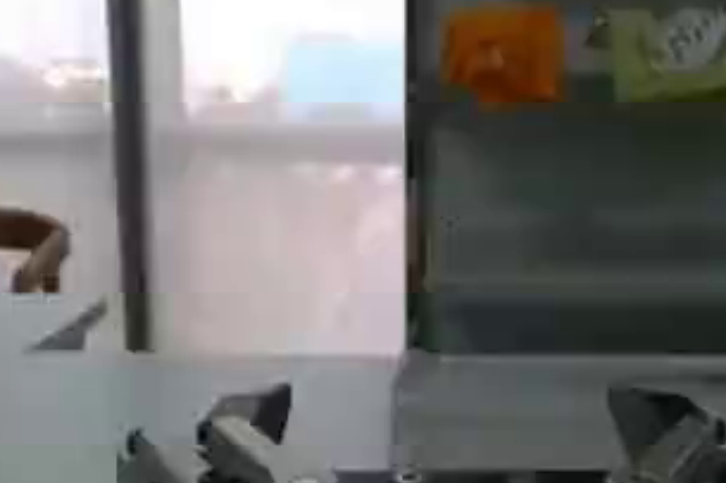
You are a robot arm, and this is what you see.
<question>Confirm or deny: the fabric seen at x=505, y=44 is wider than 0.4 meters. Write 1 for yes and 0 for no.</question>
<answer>0</answer>
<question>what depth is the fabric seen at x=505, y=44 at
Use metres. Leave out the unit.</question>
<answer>1.198</answer>
